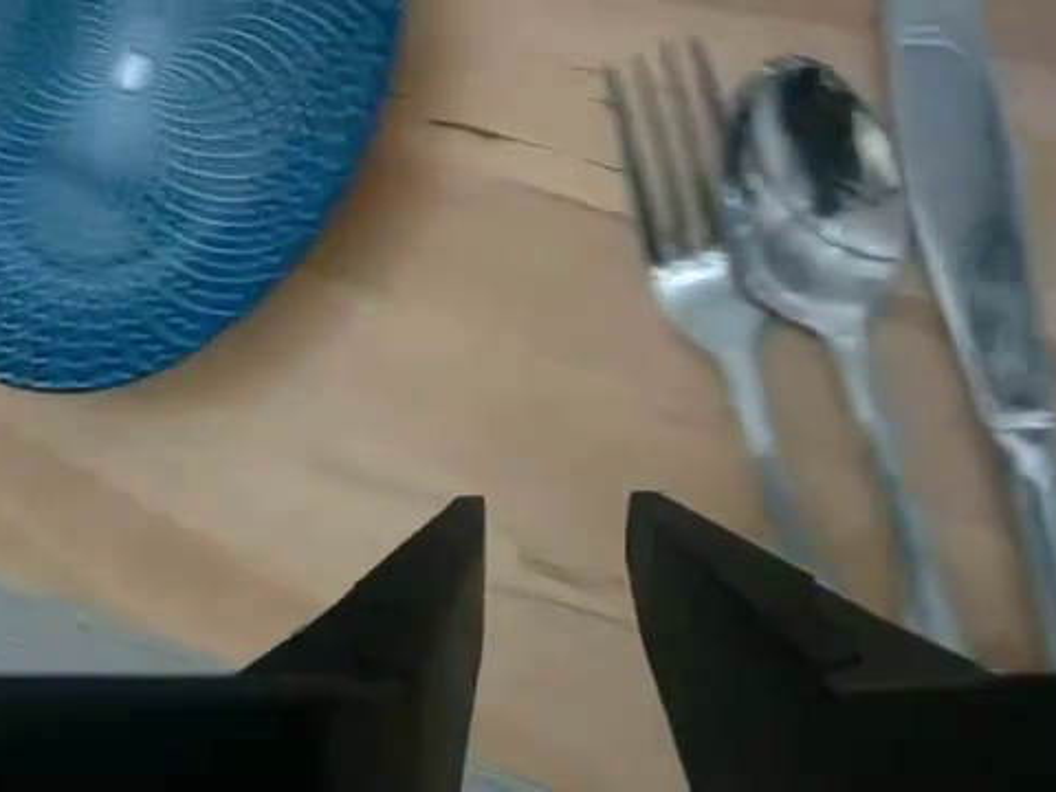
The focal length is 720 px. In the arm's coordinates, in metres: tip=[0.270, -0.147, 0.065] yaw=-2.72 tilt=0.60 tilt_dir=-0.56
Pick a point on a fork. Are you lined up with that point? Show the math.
Fork: at (700, 221)
Going straight down, the gripper lands at: (633, 510)
Offset right in the picture: about 0.018 m
Offset up in the picture: about 0.073 m
Picture right, in the arm's axes = (cos(yaw), sin(yaw)) = (cos(-2.72), sin(-2.72)) = (-0.912, -0.409)
Picture up, in the arm's axes = (-sin(yaw), cos(yaw)) = (0.409, -0.912)
Move = offset right * picture right + offset up * picture up = 0.018 * (-0.912, -0.409) + 0.073 * (0.409, -0.912) = (0.013, -0.074) m
Target = tip + move = (0.270, -0.147) + (0.013, -0.074) = (0.283, -0.221) m
Length of the move = sqrt(0.013^2 + (-0.074)^2) = 0.075 m
Lined up (within 0.02 m)? 0.075 >= 0.02, so no
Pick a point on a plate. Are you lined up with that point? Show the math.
Plate: at (111, 177)
Going straight down, the gripper lands at: (633, 510)
Offset right in the picture: about -0.168 m
Offset up in the picture: about 0.108 m
Picture right, in the arm's axes = (cos(yaw), sin(yaw)) = (cos(-2.72), sin(-2.72)) = (-0.912, -0.409)
Picture up, in the arm's axes = (-sin(yaw), cos(yaw)) = (0.409, -0.912)
Move = offset right * picture right + offset up * picture up = -0.168 * (-0.912, -0.409) + 0.108 * (0.409, -0.912) = (0.197, -0.030) m
Target = tip + move = (0.270, -0.147) + (0.197, -0.030) = (0.467, -0.177) m
Length of the move = sqrt(0.197^2 + (-0.030)^2) = 0.199 m
Lined up (within 0.02 m)? 0.199 >= 0.02, so no
